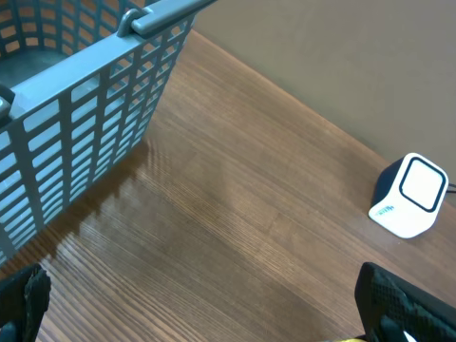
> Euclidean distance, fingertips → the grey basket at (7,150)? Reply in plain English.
That's about 15 centimetres.
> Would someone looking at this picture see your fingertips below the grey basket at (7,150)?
Yes.
